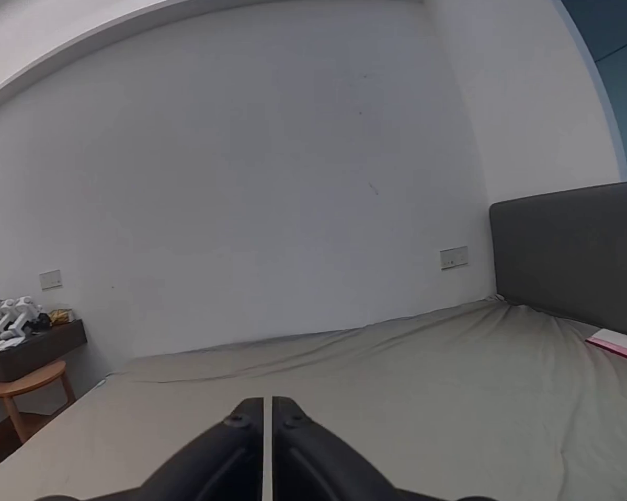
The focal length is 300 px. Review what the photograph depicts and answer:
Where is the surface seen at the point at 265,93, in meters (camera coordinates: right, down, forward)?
(-0.216, -0.789, 1.348)

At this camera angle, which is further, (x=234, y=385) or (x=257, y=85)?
(x=257, y=85)

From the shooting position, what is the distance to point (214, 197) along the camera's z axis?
4.352ft

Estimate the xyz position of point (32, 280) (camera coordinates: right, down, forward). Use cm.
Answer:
(-162.4, 15.0, 119.2)

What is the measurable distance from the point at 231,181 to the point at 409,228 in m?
0.887

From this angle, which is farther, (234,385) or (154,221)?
(154,221)

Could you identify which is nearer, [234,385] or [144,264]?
[234,385]

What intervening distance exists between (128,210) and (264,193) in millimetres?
692

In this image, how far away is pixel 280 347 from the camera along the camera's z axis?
1.242 m

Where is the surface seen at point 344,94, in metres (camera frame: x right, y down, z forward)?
(0.178, -0.792, 1.393)

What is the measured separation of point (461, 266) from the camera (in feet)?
4.831

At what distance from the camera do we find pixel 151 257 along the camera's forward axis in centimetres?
129.2

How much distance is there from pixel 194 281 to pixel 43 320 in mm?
819

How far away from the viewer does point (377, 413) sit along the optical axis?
678 millimetres

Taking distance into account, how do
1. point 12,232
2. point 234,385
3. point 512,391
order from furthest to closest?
point 12,232, point 234,385, point 512,391

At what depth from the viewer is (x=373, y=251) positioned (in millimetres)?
1416

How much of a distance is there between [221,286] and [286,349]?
0.425 m

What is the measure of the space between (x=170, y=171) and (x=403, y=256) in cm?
121.2

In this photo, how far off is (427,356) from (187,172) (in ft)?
4.255

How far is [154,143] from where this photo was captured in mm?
1286

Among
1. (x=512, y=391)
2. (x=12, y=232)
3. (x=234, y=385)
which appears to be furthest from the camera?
(x=12, y=232)

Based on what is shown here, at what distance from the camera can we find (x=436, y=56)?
1.452 m

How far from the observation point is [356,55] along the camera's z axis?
4.589 ft
